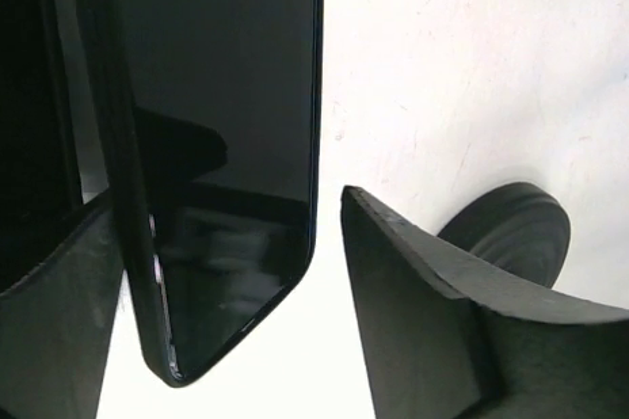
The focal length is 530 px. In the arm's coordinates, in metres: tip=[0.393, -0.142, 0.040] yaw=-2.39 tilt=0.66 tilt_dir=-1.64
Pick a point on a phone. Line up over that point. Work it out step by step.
Phone: at (213, 79)
Going straight down, the gripper lands at: (229, 190)
Offset right in the image: about -0.004 m
Offset up in the image: about 0.034 m
Image right, in the arm's axes = (cos(yaw), sin(yaw)) = (cos(-2.39), sin(-2.39)) = (-0.731, -0.683)
Image up, in the arm's axes = (-sin(yaw), cos(yaw)) = (0.683, -0.731)
Move = offset right * image right + offset up * image up = -0.004 * (-0.731, -0.683) + 0.034 * (0.683, -0.731) = (0.026, -0.022) m
New position = tip + move = (0.393, -0.142) + (0.026, -0.022) = (0.419, -0.164) m
Distance to move = sqrt(0.026^2 + (-0.022)^2) = 0.034 m
Lined up before the move (within 0.02 m)? 0.034 >= 0.02, so no
